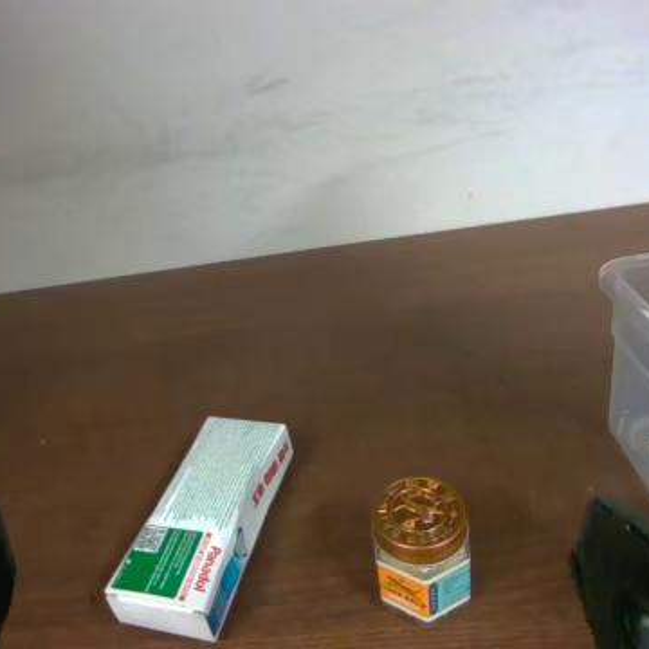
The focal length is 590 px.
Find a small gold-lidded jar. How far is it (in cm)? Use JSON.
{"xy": [419, 512], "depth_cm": 24.1}
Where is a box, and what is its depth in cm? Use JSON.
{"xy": [172, 588], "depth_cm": 25.1}
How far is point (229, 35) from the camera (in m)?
0.529
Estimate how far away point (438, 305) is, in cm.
48.1
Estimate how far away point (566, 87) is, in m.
0.544
